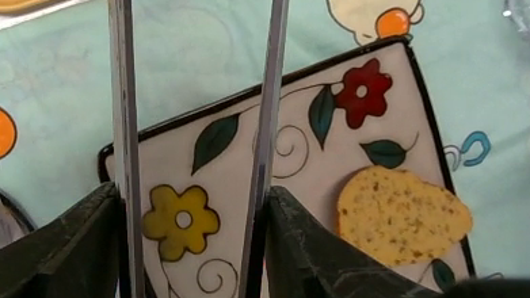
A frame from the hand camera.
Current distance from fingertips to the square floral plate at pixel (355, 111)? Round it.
Approximately 0.22 metres.

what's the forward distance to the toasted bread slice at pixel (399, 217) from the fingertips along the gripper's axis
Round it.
Approximately 0.09 metres.

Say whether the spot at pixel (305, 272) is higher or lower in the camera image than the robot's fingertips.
Lower.

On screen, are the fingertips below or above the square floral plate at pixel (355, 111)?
Below.

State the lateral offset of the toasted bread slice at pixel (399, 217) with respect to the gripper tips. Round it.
0.12 metres to the right.

